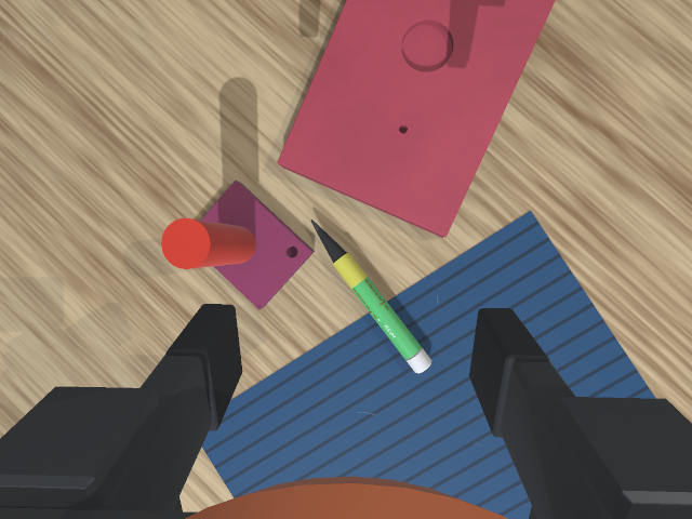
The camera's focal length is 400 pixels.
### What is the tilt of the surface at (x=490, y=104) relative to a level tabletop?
0 deg

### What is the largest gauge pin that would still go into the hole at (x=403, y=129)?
5 mm

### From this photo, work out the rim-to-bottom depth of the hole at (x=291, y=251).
6 mm

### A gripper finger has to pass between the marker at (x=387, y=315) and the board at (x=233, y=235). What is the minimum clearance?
7 mm

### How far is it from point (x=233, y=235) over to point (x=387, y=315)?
103 mm

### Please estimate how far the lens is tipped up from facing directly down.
6 deg

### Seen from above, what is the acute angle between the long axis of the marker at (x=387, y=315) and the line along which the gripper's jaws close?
52 deg

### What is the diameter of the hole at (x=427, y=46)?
30 mm

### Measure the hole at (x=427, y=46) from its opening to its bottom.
4 mm

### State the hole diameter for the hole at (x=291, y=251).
7 mm

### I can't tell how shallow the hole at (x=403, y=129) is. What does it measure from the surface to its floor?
8 mm

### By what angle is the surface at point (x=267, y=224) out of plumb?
90 deg

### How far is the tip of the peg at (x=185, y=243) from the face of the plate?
67 mm

